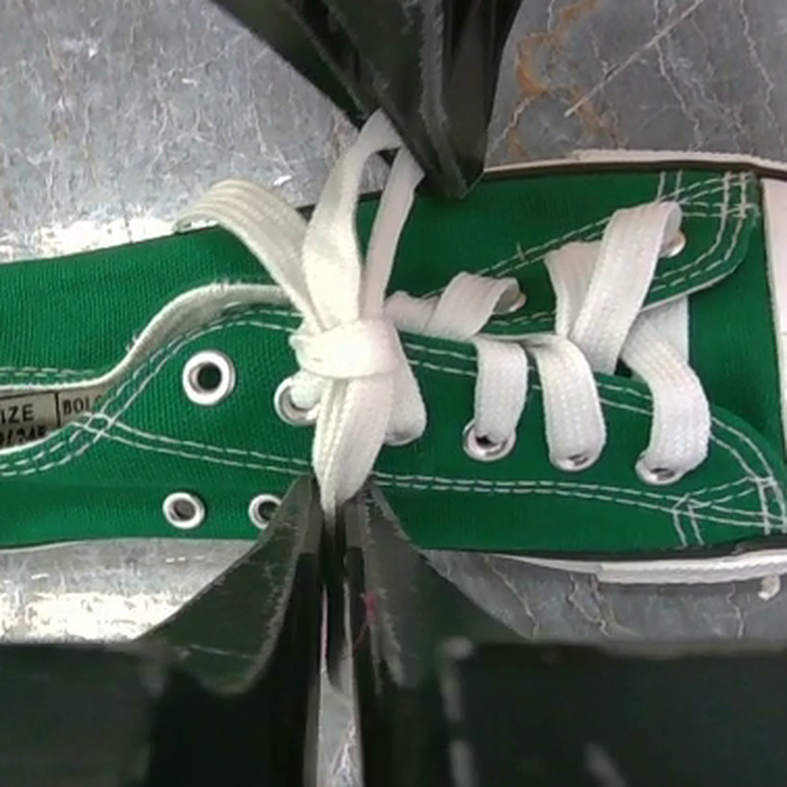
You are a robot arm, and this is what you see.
Question: Is the shoe at x=769, y=388 farther from the left or right edge of the photo?
Answer: Left.

Question: Splitting the image with a vertical line between the knot at x=357, y=350 and the shoe at x=769, y=388, is the shoe at x=769, y=388 in the left or right part?
Answer: Right.

